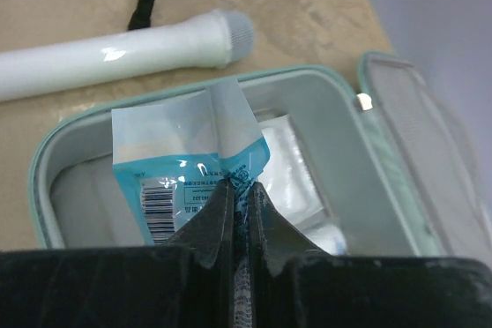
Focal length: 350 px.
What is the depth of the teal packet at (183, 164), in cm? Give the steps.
Real span ≈ 6.9 cm
Edge pixels: (118, 182), (265, 143)
Apparent span = √((265 − 118)² + (182 − 143)²) = 152 px
Depth = focal length × real span ÷ apparent span = 350 × 6.9 ÷ 152 = 15.9 cm
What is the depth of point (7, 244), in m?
0.223
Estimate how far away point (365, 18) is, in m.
0.428
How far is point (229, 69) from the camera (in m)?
0.326
